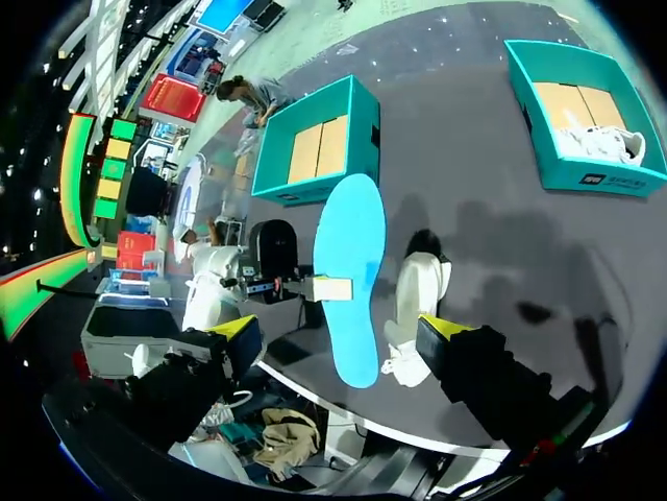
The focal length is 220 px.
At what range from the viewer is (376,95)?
0.570 metres

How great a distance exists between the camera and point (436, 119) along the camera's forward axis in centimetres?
45.1

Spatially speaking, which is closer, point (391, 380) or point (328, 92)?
point (391, 380)

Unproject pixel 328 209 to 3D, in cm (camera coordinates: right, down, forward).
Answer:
(-1.1, -3.7, 25.6)

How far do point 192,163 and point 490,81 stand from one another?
6.413 meters

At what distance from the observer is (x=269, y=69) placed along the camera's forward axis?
2874mm

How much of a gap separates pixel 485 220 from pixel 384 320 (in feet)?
1.043

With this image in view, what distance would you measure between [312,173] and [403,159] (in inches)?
12.12

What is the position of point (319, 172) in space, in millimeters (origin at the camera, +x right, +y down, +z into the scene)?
(-59, -212, 668)

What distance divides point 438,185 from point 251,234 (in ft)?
1.284

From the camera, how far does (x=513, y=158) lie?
0.334m

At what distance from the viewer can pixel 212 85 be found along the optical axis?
5010mm

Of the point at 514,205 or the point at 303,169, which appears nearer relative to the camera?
the point at 514,205

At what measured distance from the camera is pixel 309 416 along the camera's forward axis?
115.9cm

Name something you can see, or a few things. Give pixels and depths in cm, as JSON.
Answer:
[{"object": "insole", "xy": [351, 273], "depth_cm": 22.8}]

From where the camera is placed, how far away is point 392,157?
523 mm

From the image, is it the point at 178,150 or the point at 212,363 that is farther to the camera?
the point at 178,150

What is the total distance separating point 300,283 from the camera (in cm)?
24.3
